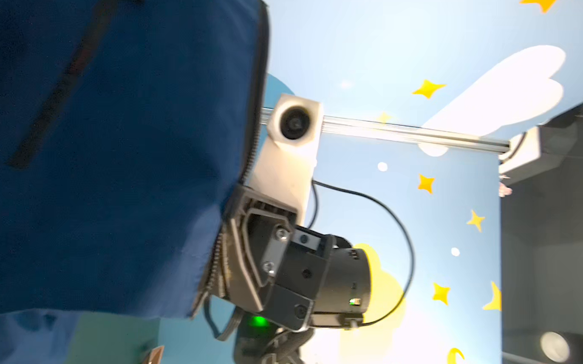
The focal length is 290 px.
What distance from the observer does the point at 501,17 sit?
58.2cm

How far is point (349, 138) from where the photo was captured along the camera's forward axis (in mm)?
871

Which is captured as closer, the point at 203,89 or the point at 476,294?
the point at 203,89

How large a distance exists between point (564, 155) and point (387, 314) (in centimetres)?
191.8

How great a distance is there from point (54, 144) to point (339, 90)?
2.361 feet

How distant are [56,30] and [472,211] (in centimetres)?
96.7

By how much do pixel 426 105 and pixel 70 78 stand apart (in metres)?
0.82

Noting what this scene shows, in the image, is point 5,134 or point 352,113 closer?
point 5,134

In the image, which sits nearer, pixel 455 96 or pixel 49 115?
pixel 49 115

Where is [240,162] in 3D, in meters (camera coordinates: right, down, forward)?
(-0.025, -0.008, 0.132)

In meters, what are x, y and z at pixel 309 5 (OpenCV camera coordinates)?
(0.025, -0.297, 0.567)

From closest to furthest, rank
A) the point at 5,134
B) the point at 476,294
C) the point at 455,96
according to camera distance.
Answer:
1. the point at 5,134
2. the point at 455,96
3. the point at 476,294

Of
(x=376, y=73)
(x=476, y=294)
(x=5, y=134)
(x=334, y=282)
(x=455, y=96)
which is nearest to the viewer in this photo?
(x=5, y=134)

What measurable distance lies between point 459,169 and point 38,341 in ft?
3.21

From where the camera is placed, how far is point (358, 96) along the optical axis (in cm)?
78.2

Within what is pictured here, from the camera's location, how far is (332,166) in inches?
33.23

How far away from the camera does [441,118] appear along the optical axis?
843 millimetres

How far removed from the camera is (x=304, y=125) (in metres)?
0.19

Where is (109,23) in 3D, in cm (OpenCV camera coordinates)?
(-8.0, -6.5, 11.9)

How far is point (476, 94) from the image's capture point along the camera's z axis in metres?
0.75

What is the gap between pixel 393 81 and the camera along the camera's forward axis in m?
0.73

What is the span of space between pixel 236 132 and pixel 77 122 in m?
0.07

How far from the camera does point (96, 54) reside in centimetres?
11.5
